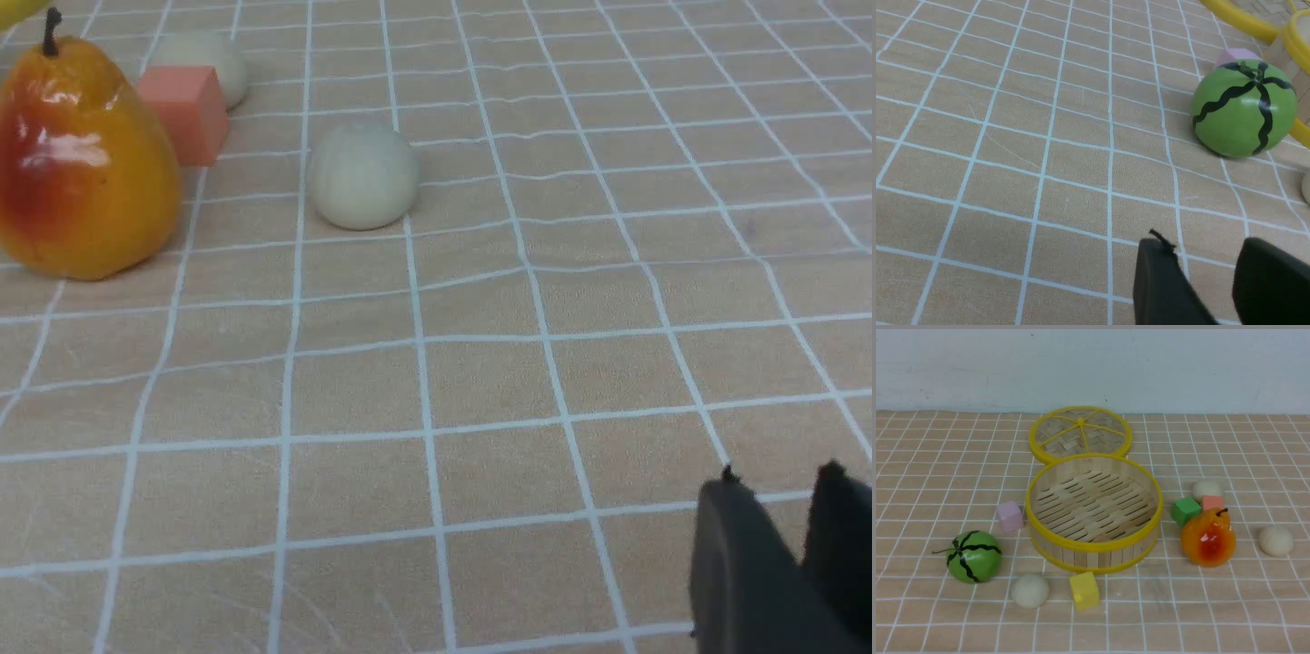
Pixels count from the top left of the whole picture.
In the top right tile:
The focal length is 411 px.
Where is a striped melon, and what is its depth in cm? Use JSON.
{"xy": [1245, 111], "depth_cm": 29.4}
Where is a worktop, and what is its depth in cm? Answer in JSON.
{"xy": [930, 179], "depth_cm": 25.2}
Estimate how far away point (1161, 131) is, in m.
0.34
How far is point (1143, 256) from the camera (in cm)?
10.5
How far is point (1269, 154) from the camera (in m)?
0.36
